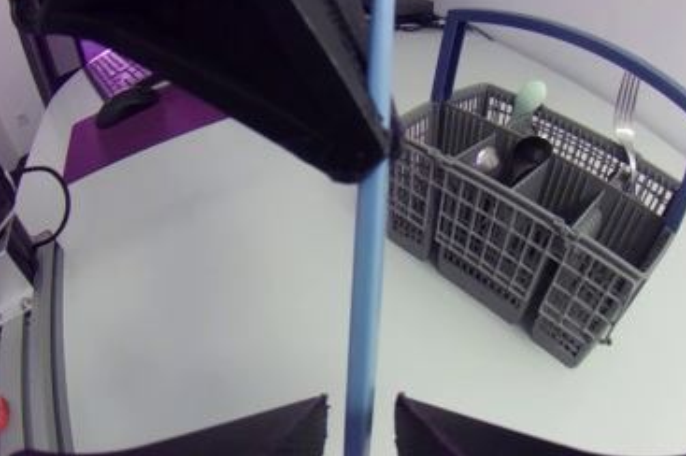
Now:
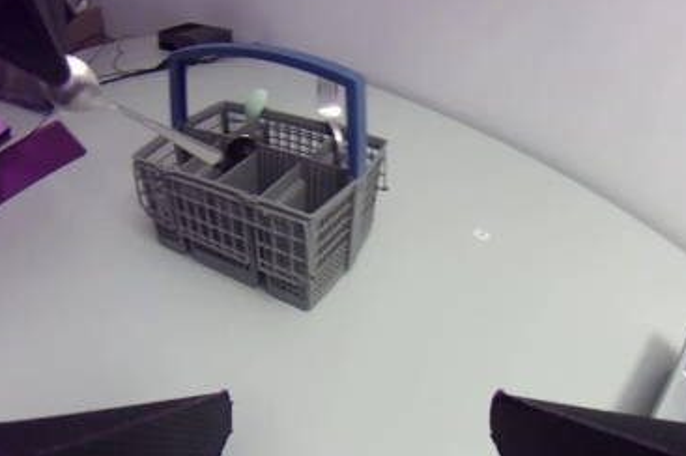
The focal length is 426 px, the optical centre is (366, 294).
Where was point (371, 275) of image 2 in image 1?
[633, 333]
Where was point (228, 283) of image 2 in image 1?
[480, 309]
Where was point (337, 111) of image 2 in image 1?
[631, 134]
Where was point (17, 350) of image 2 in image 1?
[185, 335]
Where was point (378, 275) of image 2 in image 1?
[640, 335]
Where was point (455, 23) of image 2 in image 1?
out of view
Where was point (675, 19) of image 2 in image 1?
out of view
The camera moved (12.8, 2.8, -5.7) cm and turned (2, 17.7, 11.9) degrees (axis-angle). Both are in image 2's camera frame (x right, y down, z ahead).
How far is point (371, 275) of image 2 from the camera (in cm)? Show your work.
In image 1: (633, 333)
Lens distortion: too large to triangulate
Estimated depth: about 44.4 cm
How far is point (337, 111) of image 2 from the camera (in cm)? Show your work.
In image 1: (631, 134)
Lens distortion: too large to triangulate
Estimated depth: about 40.8 cm
